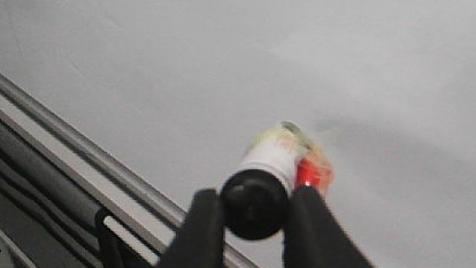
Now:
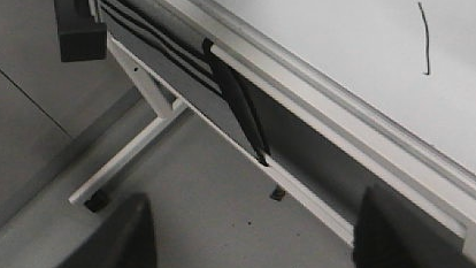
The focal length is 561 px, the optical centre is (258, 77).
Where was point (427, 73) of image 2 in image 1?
hidden
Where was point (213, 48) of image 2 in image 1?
[107, 220]
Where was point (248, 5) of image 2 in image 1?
[161, 169]
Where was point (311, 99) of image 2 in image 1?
out of view
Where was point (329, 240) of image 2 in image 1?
out of view
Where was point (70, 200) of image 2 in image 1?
out of view
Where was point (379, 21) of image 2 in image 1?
hidden
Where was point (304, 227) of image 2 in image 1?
out of view
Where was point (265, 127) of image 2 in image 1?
out of view
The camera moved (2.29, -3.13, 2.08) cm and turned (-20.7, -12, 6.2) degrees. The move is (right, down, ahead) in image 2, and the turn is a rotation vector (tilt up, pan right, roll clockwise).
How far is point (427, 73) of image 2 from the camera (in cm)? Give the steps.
Match in image 1: hidden, so can't triangulate
Depth by eye ≈ 28.2 cm
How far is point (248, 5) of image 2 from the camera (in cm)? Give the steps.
Match in image 1: (161, 169)
Lens distortion: small
Without the rotation = (161, 169) rotated by (20.7, 12, -6.2) degrees = (280, -33)
Parallax in y = -33 - 5 = -38 px
Pixels from centre = -33 - 77 = -110 px
Depth = (focal length · move down - pixels from centre · move ahead) / parallax = (561 · (-3.13) - (-110) · 2.08) / (-38) = (-1755.93 - (-228.8)) / (-38) = -1527.13 / (-38) = 40.2 cm
